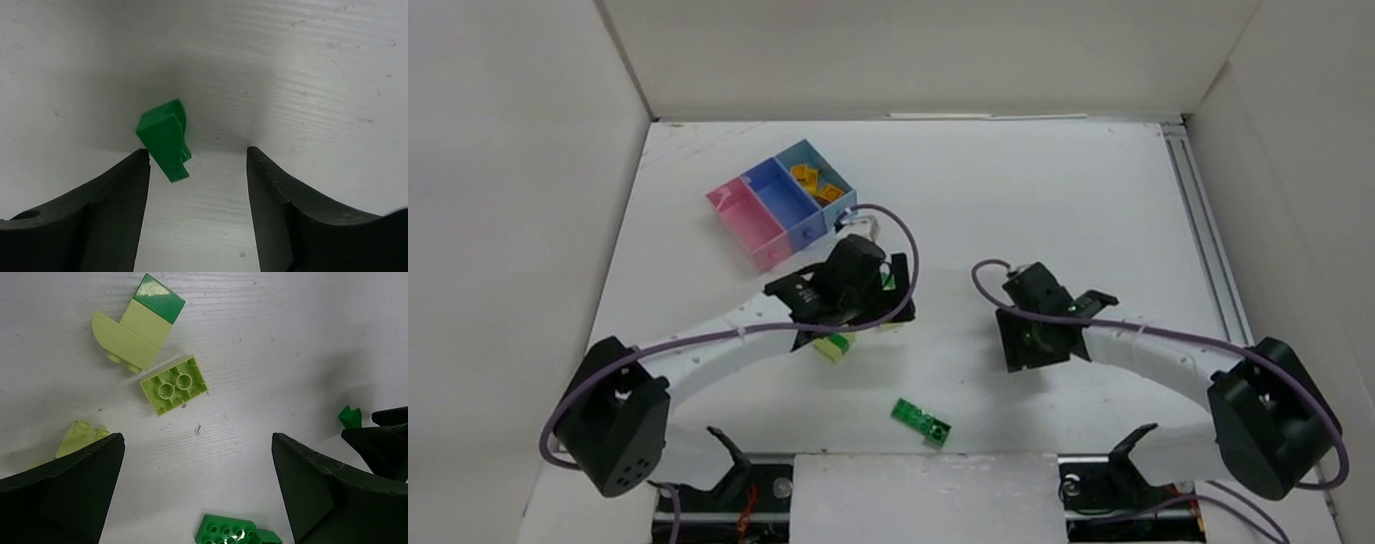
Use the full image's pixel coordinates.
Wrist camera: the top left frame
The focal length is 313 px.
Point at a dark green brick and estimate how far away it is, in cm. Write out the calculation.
Location: (161, 132)
Opposite edges: (154, 108), (186, 177)
Span in the image = √((186 − 154)² + (177 − 108)²) = 76 px
Physical span ≈ 3.5 cm
Depth = focal length × physical span / span in the image = 313 × 3.5 / 76 = 14.4 cm
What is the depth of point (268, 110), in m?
0.14
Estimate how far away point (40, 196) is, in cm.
17.3
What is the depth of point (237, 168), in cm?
16.0
